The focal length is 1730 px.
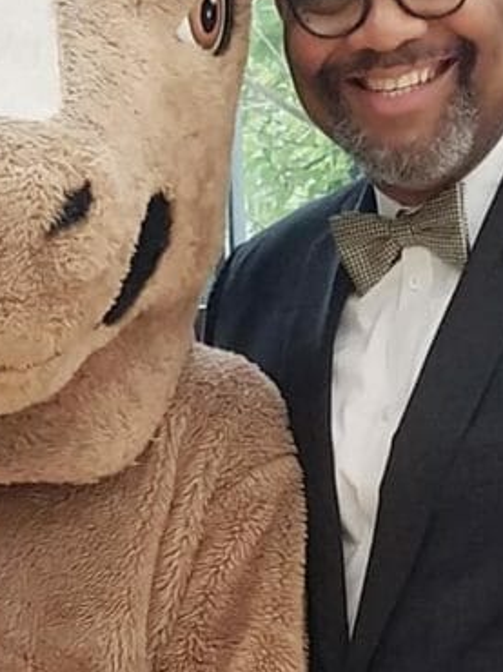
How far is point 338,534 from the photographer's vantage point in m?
1.46

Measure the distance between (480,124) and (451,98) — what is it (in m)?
0.04

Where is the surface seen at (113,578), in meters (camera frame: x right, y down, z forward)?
(-0.11, 0.18, 1.32)

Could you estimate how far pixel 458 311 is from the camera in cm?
145

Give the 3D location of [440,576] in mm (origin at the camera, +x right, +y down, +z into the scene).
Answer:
(154, 196, 1415)

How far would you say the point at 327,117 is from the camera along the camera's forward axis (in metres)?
1.58

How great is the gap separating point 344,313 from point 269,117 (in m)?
1.00

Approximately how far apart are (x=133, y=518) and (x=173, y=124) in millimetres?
306

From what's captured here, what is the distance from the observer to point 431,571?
1417 millimetres

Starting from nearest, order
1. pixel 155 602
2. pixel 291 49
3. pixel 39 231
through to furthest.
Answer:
pixel 39 231
pixel 155 602
pixel 291 49

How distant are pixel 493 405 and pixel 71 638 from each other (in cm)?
39

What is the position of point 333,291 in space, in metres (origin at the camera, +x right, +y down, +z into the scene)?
(0.08, -0.04, 1.60)

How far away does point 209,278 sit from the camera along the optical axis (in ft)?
4.43

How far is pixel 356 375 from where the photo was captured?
1.53m

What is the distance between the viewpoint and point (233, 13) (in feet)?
4.48

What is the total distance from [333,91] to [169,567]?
0.47m

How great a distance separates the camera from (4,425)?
125 cm

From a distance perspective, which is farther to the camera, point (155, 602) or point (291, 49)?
point (291, 49)

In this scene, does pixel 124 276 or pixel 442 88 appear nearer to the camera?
pixel 124 276

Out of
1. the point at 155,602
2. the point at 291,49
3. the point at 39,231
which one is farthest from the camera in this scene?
the point at 291,49

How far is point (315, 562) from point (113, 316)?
0.35 metres

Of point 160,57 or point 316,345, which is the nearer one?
point 160,57

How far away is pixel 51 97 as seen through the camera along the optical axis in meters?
1.16
